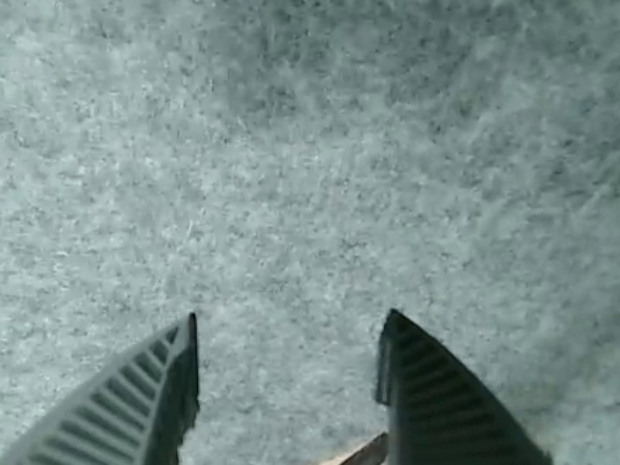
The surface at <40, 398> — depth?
205 millimetres.

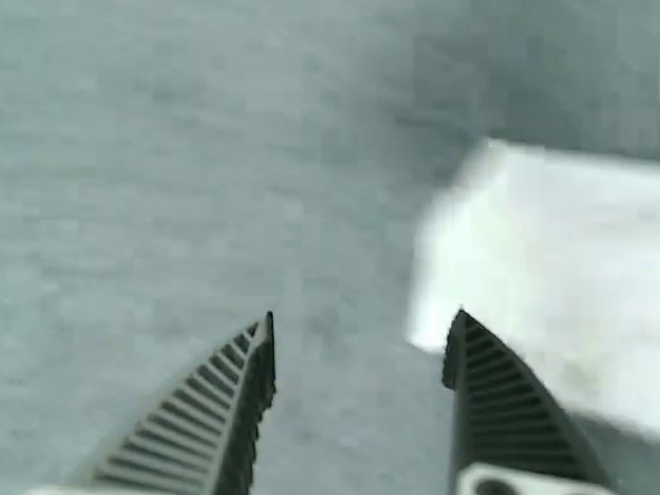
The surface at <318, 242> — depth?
232 millimetres.

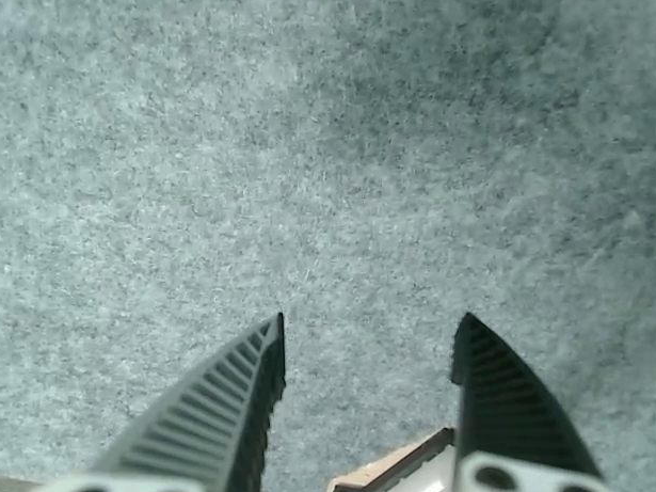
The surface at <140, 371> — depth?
220 millimetres.

